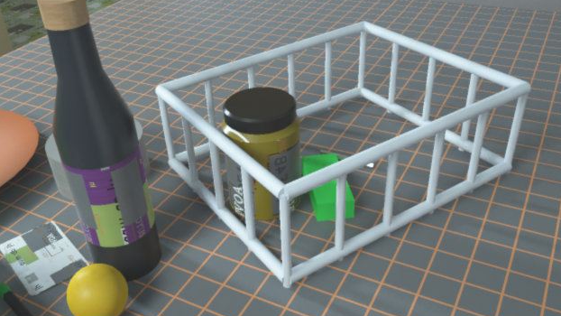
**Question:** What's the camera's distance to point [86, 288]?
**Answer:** 39.7 cm

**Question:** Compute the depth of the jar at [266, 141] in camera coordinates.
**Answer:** 46.9 cm

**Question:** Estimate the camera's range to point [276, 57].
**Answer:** 61.4 cm

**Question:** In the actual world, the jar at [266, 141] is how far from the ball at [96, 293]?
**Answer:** 18.2 cm

